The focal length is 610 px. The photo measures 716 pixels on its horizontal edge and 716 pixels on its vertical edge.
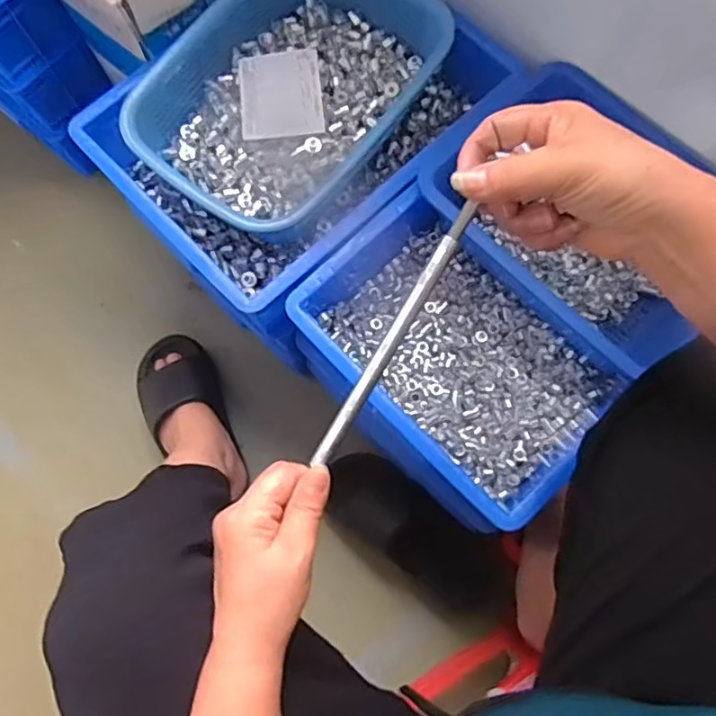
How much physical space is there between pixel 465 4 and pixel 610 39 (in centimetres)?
17.1

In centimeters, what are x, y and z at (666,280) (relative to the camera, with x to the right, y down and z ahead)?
(17.0, -4.3, 33.7)

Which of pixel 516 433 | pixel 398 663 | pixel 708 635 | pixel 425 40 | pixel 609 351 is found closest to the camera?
pixel 708 635

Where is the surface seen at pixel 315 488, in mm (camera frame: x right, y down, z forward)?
(-27, 84, 391)

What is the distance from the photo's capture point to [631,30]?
58.4 cm

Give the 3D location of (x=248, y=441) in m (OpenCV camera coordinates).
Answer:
(-0.158, 0.120, 0.878)

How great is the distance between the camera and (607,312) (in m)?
0.65

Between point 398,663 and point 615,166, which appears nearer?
point 615,166

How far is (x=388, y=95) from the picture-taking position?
2.258ft

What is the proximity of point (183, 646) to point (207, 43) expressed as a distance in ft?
2.02

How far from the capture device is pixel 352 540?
781 mm

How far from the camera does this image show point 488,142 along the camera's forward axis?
0.35 m

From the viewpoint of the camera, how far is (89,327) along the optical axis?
35.78 inches

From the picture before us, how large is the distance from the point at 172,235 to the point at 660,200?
1.517 ft

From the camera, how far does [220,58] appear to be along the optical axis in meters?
0.70

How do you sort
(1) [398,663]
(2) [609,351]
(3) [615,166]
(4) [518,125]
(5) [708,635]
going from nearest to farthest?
(3) [615,166] < (4) [518,125] < (5) [708,635] < (2) [609,351] < (1) [398,663]

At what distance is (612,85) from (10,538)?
93.9 centimetres

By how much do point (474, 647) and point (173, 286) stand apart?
2.163 feet

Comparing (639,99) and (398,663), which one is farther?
(398,663)

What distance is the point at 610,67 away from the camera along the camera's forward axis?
0.63 metres

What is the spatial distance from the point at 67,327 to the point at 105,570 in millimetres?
584

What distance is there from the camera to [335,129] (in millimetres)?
675

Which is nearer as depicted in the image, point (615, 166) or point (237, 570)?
point (615, 166)
